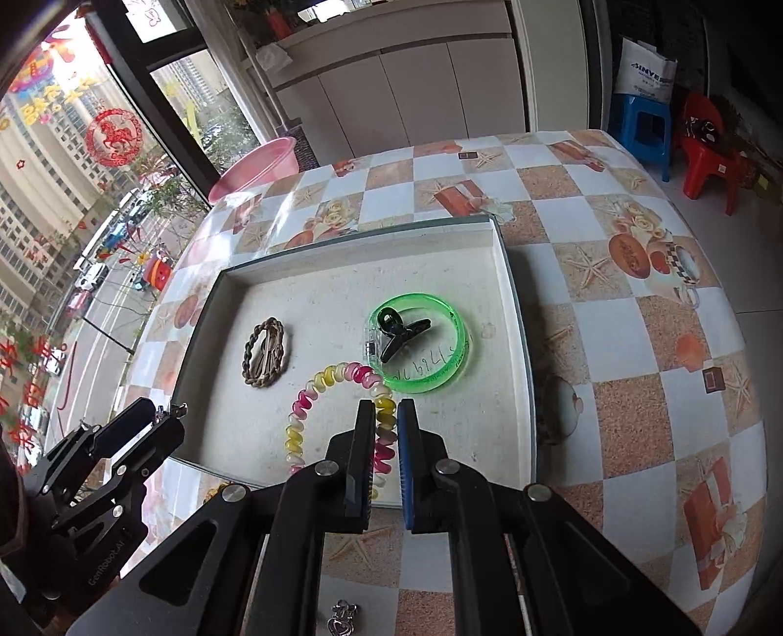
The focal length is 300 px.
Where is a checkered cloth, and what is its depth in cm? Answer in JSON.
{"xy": [621, 338], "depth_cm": 17.1}
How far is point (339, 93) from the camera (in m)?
1.022
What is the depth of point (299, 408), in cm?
14.6
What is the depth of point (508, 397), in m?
0.180
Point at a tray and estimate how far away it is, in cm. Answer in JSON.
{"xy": [322, 290], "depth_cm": 27.8}
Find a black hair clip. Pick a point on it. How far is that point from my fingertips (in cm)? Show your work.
Where the fingertips would meet: pixel (386, 417), depth ~ 12.9 cm
Black hair clip: pixel (390, 321), depth ~ 21.5 cm
Ahead = object depth - fingertip depth = 21.5 - 12.9 = 8.6 cm
Right of the fingertips ~ 0.4 cm
Down from the fingertips ~ -4.6 cm
Straight-line distance = sqrt(ahead**2 + right**2 + down**2) = sqrt(8.6**2 + 0.4**2 + (-4.6)**2) = 9.8 cm
